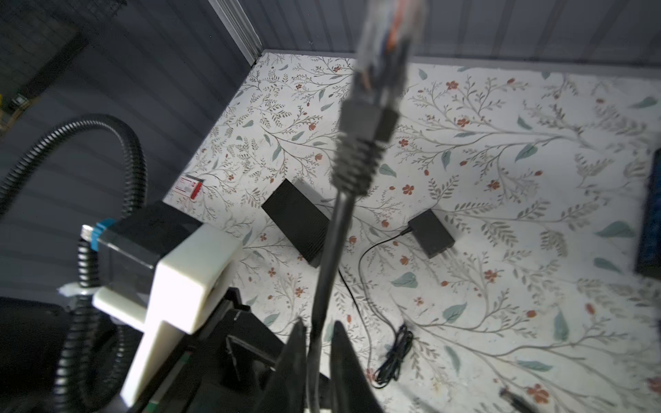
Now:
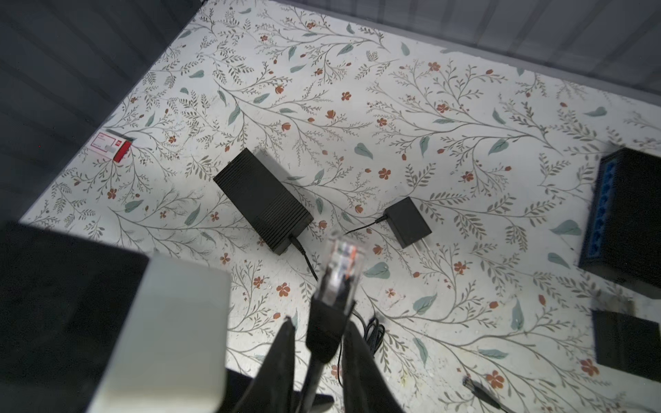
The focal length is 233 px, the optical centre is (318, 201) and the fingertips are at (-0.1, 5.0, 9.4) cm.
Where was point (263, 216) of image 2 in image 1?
[301, 235]
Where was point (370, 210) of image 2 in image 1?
[395, 224]
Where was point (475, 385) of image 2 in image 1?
[514, 398]
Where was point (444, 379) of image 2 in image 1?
[479, 389]
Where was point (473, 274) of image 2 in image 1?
[506, 282]
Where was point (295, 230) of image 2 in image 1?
[327, 246]
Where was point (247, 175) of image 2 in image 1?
[287, 201]
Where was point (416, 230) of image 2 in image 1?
[438, 240]
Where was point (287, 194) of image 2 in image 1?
[320, 215]
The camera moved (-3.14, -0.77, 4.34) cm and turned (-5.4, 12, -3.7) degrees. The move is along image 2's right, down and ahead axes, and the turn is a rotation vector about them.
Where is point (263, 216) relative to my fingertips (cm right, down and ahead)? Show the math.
Same point in image 1: (301, 235)
Lens distortion: small
Without the rotation = (301, 235) rotated by (5.4, -12, 3.7) degrees = (249, 211)
Parallax in x = 249 - 263 = -14 px
Pixels from centre = 249 - 318 = -69 px
Depth = (focal length * move right - pixels from centre * move ahead) / parallax = (233 * (-3.14) - (-69) * 4.34) / (-14) = (-731.62 - (-299.46)) / (-14) = -432.16 / (-14) = 30.9 cm
Right of the camera = (x - centre x) * depth / focal length = (263 - 318) * 30.9 / 233 = -7.3 cm
Down from the camera = (y - centre y) * depth / focal length = (216 - 201) * 30.9 / 233 = 2.0 cm
From the fingertips = (right, down, depth) - fingertips = (-7.3, 2.0, 30.9) - (-0.1, 5.0, 9.4) = (-7.2, -3.0, 21.5) cm
Between the fingers? no
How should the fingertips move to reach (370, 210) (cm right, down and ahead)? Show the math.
Same point in image 1: (395, 224)
Lens distortion: small
Without the rotation = (395, 224) rotated by (5.4, -12, 3.7) degrees = (343, 205)
Parallax in x = 343 - 370 = -27 px
Pixels from centre = 343 - 318 = 25 px
Depth = (focal length * move right - pixels from centre * move ahead) / parallax = (233 * (-3.14) - 25 * 4.34) / (-27) = (-731.62 - 108.5) / (-27) = -840.12 / (-27) = 31.1 cm
Right of the camera = (x - centre x) * depth / focal length = (370 - 318) * 31.1 / 233 = 6.9 cm
Down from the camera = (y - centre y) * depth / focal length = (210 - 201) * 31.1 / 233 = 1.2 cm
From the fingertips = (right, down, depth) - fingertips = (6.9, 1.2, 31.1) - (-0.1, 5.0, 9.4) = (7.0, -3.8, 21.7) cm
Between the fingers? no
